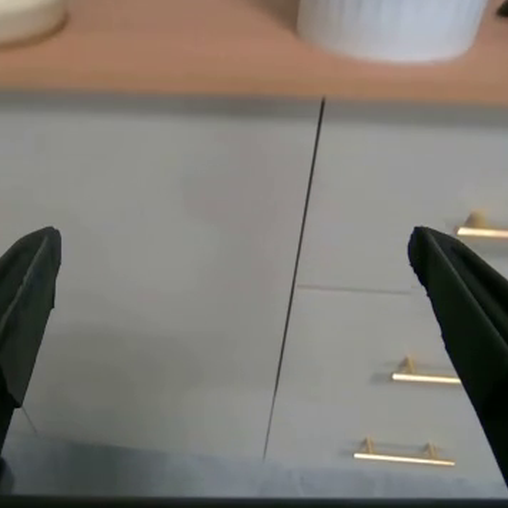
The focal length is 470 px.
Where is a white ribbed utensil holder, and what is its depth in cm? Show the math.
Location: (381, 27)
Opposite edges: (298, 27), (478, 27)
Apparent size = 478 - 298 = 180 px
True size: about 12.5 cm
Depth = focal length * true size / apparent size = 470 * 12.5 / 180 = 32.6 cm
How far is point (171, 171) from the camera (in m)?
0.387
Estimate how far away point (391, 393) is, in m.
0.590
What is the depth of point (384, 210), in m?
0.396
